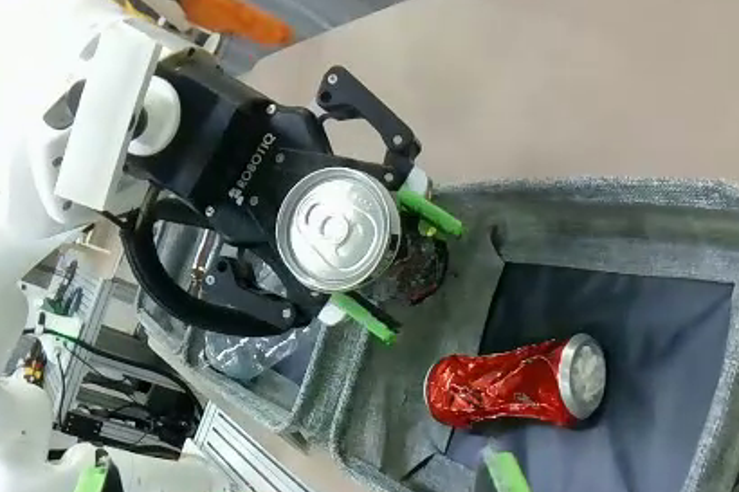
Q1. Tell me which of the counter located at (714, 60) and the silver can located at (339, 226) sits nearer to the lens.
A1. The silver can.

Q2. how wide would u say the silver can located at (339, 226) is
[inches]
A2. About 2.2 inches.

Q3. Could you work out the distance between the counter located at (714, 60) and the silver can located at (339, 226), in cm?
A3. About 32.7 centimeters.

